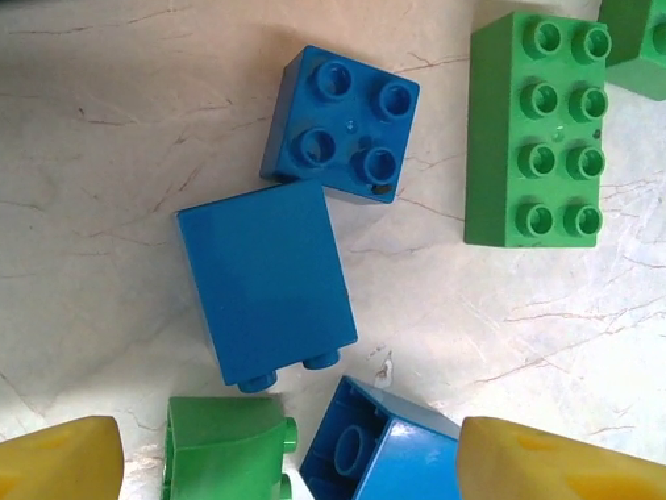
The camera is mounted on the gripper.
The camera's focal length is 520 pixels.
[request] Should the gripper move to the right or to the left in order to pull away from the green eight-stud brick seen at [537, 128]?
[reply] left
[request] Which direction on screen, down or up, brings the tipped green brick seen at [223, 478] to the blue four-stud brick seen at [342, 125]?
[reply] up
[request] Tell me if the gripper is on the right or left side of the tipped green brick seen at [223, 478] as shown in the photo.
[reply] right
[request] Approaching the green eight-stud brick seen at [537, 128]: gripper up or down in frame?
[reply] up
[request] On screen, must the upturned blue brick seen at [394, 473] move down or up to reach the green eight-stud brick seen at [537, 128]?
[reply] up
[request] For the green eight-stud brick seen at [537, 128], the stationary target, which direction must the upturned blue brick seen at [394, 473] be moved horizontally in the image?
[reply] right
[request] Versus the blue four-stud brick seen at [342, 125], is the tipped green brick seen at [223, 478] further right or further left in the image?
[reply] left
